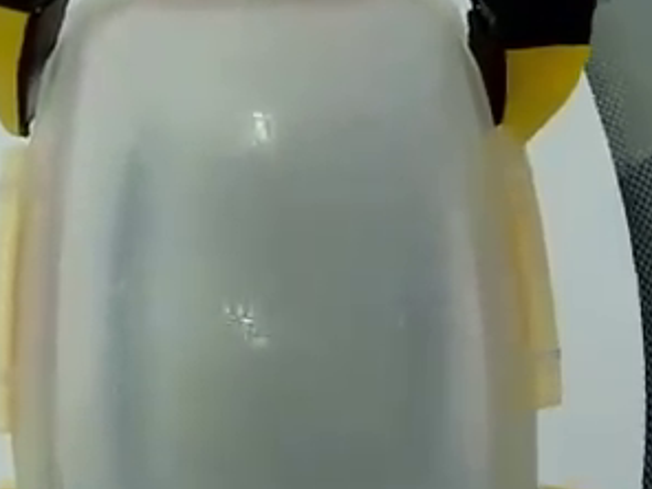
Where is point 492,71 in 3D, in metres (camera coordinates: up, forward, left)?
(0.040, 0.099, -0.039)

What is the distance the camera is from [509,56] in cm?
9.1

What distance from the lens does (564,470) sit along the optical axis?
0.500 feet

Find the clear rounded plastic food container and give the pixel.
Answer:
(265, 307)

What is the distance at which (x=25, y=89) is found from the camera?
95 millimetres

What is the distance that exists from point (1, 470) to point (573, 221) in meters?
0.255

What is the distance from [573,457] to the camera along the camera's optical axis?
0.154 m

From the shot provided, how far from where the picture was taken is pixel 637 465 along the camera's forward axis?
0.509 ft

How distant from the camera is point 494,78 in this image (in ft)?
0.326

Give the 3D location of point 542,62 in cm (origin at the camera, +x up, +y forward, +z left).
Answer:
(4.1, 9.1, -4.9)

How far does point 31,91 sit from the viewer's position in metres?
0.098

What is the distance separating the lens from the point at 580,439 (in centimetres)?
15.6
